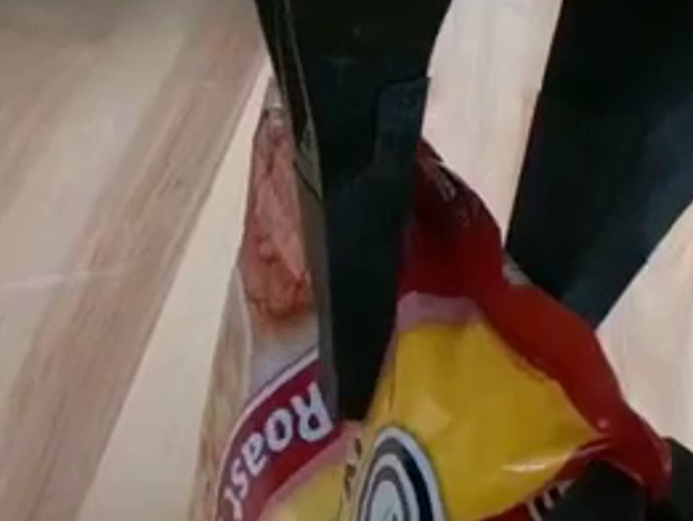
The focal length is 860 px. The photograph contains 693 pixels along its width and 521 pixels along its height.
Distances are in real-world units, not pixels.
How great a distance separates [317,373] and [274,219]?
0.085ft

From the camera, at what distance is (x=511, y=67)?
344mm

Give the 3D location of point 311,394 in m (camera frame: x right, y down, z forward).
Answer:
(-0.005, 0.020, 0.133)

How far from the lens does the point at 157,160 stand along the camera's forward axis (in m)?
0.281

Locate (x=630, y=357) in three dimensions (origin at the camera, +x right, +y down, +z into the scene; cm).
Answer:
(9.3, 3.2, 27.1)

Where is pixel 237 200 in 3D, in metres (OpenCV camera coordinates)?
(-0.031, -0.018, 0.278)

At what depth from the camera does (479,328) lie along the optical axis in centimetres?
10.9

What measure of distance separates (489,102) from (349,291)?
229 millimetres

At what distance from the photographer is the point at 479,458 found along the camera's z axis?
99 mm

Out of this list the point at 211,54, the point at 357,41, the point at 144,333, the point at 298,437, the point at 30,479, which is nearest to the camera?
the point at 357,41

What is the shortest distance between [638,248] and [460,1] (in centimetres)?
26.2

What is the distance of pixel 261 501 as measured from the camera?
0.141 meters

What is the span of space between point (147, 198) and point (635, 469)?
8.18 inches

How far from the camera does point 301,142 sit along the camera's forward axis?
0.113m

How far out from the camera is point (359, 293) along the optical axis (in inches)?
4.57

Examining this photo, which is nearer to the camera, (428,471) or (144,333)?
(428,471)

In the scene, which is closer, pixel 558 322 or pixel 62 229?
pixel 558 322

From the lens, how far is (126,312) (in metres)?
0.249

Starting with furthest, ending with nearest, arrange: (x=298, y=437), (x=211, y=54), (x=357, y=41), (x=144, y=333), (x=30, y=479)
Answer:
(x=211, y=54) > (x=144, y=333) > (x=30, y=479) > (x=298, y=437) > (x=357, y=41)

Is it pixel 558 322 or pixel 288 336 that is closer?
pixel 558 322

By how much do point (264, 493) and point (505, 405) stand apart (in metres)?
0.054

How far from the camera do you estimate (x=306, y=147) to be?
11.2 centimetres

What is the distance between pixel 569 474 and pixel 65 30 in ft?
0.847
